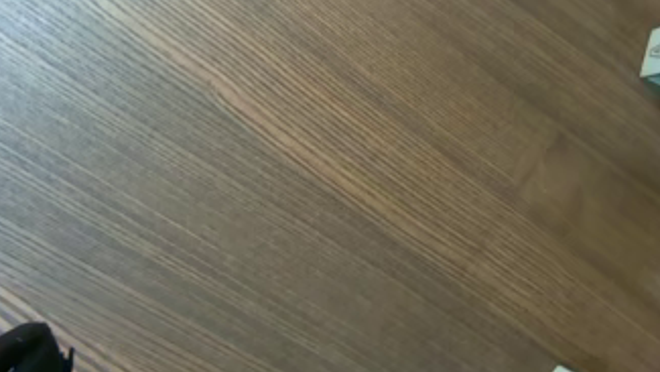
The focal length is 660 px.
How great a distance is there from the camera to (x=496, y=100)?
13.73 inches

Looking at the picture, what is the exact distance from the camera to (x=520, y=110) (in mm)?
352

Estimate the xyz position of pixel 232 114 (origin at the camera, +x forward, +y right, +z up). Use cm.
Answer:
(32.4, -4.7, 3.5)

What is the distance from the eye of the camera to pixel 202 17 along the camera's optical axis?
320 mm

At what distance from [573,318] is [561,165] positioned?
84 millimetres

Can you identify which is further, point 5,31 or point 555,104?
point 555,104

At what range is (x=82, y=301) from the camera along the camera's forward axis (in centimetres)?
31.4

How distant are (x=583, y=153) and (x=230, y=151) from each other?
0.634ft

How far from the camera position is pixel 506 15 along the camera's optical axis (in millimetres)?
349

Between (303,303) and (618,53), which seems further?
(618,53)

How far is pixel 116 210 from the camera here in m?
0.32

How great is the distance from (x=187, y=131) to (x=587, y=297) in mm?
232

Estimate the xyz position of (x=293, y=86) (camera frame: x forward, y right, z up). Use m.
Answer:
(0.329, -0.018, 0.050)

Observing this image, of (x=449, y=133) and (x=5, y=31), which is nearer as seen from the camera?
(x=5, y=31)

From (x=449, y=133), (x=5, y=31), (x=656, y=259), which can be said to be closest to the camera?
(x=5, y=31)

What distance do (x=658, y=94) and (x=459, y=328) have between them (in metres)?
0.18

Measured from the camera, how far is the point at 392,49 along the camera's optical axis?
338mm

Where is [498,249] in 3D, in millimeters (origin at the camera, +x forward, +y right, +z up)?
(351, 91, -33)

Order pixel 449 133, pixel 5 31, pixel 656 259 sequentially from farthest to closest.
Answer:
pixel 656 259 > pixel 449 133 > pixel 5 31

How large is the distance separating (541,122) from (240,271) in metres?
0.18

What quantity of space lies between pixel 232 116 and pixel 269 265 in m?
0.07

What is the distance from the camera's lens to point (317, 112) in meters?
0.33

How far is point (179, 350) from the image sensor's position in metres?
0.32
